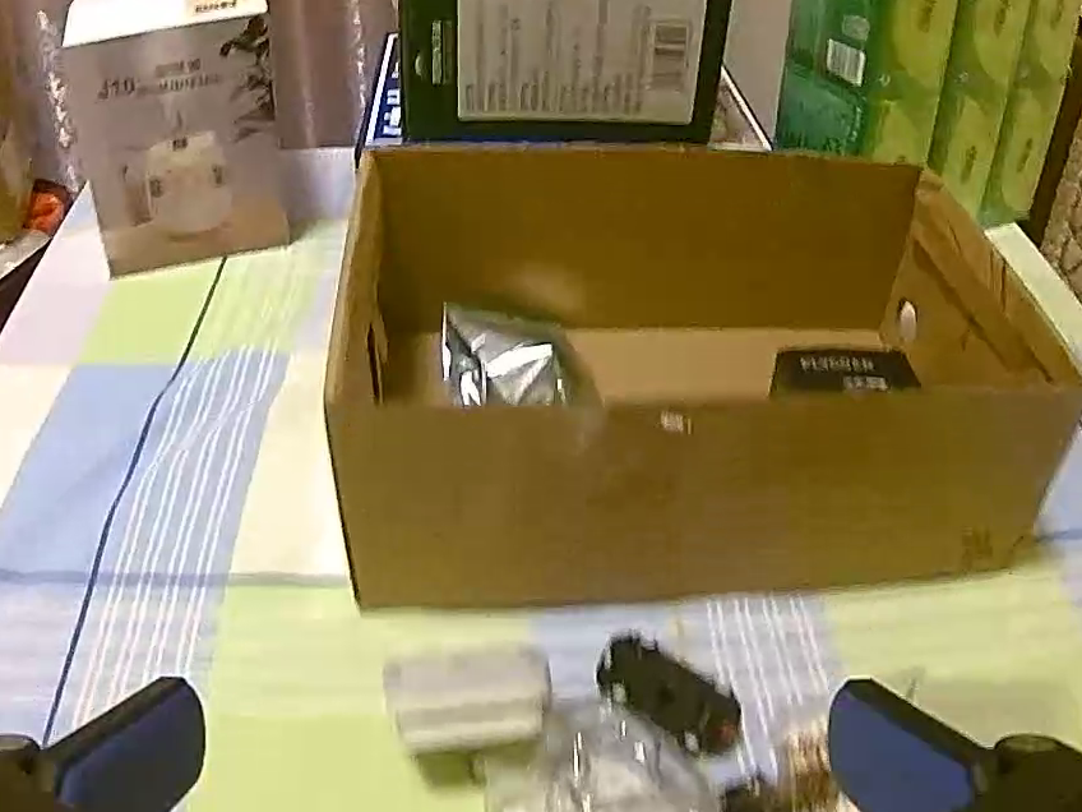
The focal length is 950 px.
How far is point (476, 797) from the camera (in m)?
0.37
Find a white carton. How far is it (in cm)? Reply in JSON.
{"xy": [181, 115], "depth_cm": 55.8}
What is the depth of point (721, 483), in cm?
38.5
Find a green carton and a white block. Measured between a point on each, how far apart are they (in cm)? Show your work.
Green carton: at (563, 19), depth ≈ 52.8 cm
White block: at (468, 699), depth ≈ 34.4 cm
Difference in the image plane ≈ 35.4 cm
Depth difference = 52.8 − 34.4 = 18.4 cm
Straight-line distance = √(difference in the image plane² + depth difference²) = √(35.4² + 18.4²) = 39.9 cm
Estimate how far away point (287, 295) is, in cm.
61.3
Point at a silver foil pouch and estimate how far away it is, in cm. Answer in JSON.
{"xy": [500, 358], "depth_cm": 50.4}
